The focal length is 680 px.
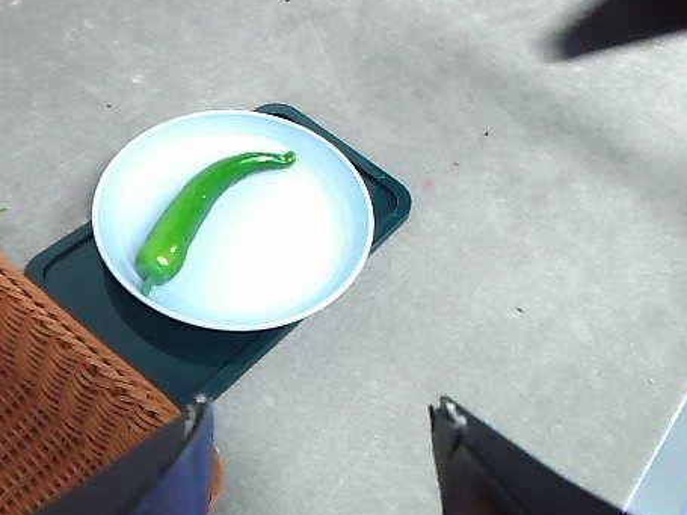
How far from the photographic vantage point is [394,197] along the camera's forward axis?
561mm

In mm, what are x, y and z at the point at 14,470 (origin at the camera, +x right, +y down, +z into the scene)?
(-187, 121, 383)

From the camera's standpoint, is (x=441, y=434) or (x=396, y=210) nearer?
(x=441, y=434)

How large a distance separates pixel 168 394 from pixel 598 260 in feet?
1.154

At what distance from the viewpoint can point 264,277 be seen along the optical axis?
0.497m

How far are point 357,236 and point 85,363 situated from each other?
0.741ft

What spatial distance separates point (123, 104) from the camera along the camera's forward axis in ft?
1.916

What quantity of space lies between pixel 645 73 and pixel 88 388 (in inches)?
24.37

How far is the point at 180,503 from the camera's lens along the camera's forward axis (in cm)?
10.5

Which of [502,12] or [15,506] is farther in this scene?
[502,12]

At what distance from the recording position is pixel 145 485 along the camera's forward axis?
0.093 meters

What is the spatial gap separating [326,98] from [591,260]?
0.268 meters

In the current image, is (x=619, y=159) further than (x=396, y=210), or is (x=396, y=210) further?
(x=619, y=159)

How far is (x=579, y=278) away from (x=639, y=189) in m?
0.128

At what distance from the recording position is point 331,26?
686 mm

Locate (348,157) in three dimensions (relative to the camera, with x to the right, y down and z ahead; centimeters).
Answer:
(0.4, -8.4, 58.1)

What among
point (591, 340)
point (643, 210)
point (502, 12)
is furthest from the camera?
point (502, 12)

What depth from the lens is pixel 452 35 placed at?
2.317ft

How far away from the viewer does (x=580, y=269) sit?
0.551 m

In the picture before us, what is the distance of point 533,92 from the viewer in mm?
673

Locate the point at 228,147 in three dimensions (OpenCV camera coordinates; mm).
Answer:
(-93, -90, 558)

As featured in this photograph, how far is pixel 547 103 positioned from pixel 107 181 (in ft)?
1.350

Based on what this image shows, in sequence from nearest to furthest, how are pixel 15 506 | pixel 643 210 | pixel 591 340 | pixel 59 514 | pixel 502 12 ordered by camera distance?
1. pixel 59 514
2. pixel 15 506
3. pixel 591 340
4. pixel 643 210
5. pixel 502 12
